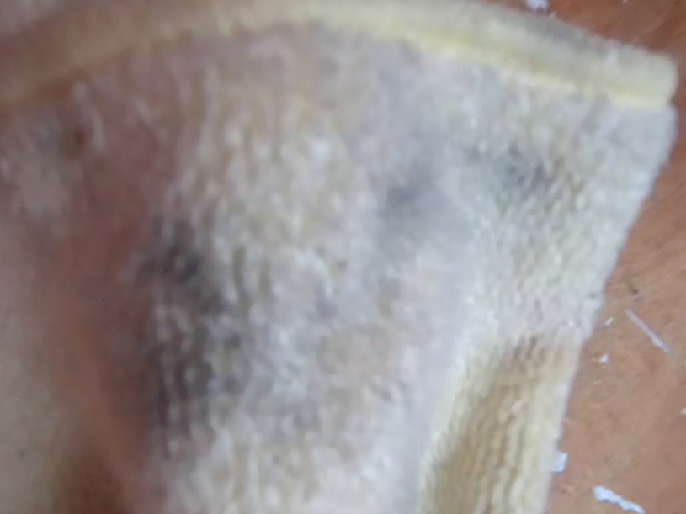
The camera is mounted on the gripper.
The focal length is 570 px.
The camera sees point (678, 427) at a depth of 18.9 cm.
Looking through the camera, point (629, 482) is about 17.7 cm away.
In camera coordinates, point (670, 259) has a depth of 20.3 cm.
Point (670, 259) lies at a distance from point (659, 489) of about 7.2 cm.
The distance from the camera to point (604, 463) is 17.5 cm.
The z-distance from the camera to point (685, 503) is 18.4 cm.
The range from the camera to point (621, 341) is 18.7 cm.
